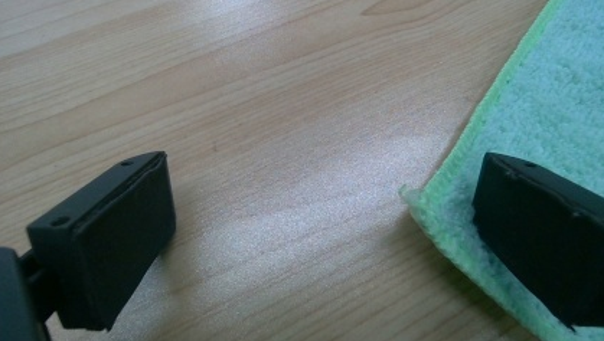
<question>How far is pixel column 94, row 169 from where the picture was taken?
A) 13.3 inches
B) 4.1 inches
C) 7.3 inches
D) 2.2 inches</question>
<answer>B)</answer>
<question>Which one is more in the foreground, pixel column 36, row 49 or pixel column 52, row 174?
A) pixel column 36, row 49
B) pixel column 52, row 174</question>
<answer>B)</answer>
<question>Along the viewing direction, how far away is pixel column 436, row 140?
A) 2.8 inches
B) 4.3 inches</question>
<answer>B)</answer>
<question>How far apart, point to point, are pixel column 436, row 140 and pixel column 52, row 174?
A) 38.3 inches
B) 5.1 inches
C) 10.0 inches
D) 19.6 inches</question>
<answer>B)</answer>
<question>What distance separates pixel column 36, row 95 from the camera?
A) 7.3 inches
B) 4.5 inches
C) 2.8 inches</question>
<answer>B)</answer>
<question>What's the camera's distance to pixel column 287, row 91?
A) 10.1 inches
B) 4.6 inches
C) 3.1 inches
D) 6.8 inches</question>
<answer>B)</answer>
